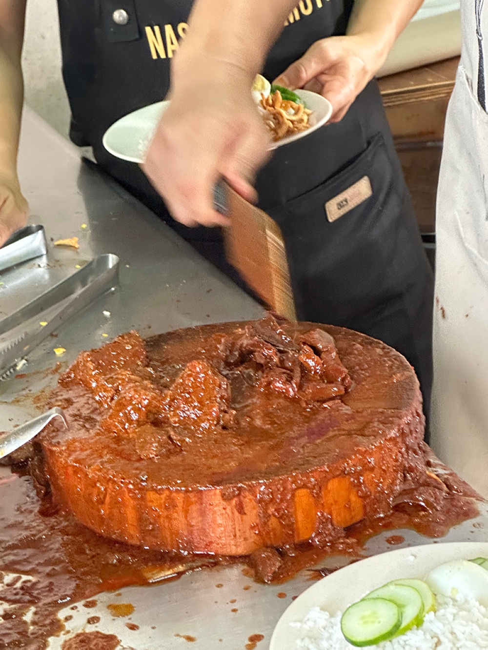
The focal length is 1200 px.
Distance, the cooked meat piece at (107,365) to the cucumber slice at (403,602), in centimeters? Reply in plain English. The cooked meat piece at (107,365) and the cucumber slice at (403,602) are 36.5 centimeters apart.
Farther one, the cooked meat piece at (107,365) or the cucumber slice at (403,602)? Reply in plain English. Of the cooked meat piece at (107,365) and the cucumber slice at (403,602), the more remote from the camera is the cooked meat piece.
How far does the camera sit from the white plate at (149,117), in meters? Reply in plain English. The camera is separated from the white plate at (149,117) by 1.359 meters.
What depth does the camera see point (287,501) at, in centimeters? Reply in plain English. From where the picture was taken, point (287,501) is about 93.4 centimeters away.
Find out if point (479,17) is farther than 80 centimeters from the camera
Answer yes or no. Yes.
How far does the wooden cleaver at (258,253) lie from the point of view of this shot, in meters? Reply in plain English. Along the camera's viewing axis, the wooden cleaver at (258,253) is 0.998 meters out.
